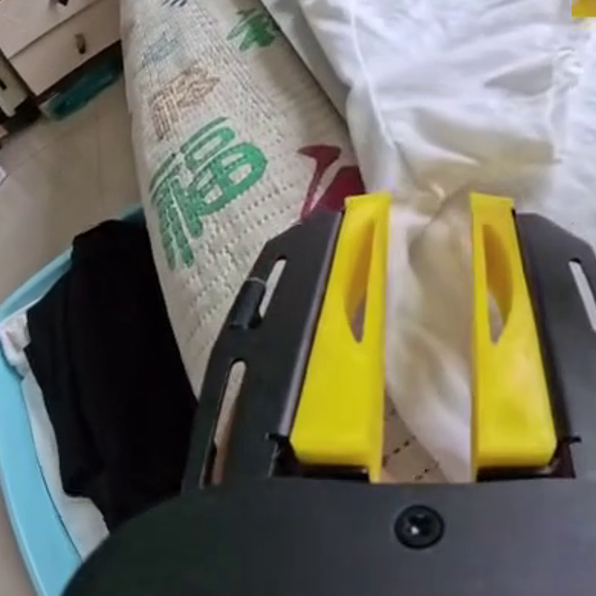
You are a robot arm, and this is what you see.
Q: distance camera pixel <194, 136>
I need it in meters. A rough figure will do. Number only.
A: 0.43
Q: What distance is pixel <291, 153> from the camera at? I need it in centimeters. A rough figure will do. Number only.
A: 36
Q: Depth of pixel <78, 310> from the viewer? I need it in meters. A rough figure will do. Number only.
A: 0.68
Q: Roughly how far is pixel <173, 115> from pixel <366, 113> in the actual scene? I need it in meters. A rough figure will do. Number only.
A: 0.26
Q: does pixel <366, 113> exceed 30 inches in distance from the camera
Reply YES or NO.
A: NO
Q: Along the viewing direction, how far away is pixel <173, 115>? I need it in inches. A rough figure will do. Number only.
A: 19
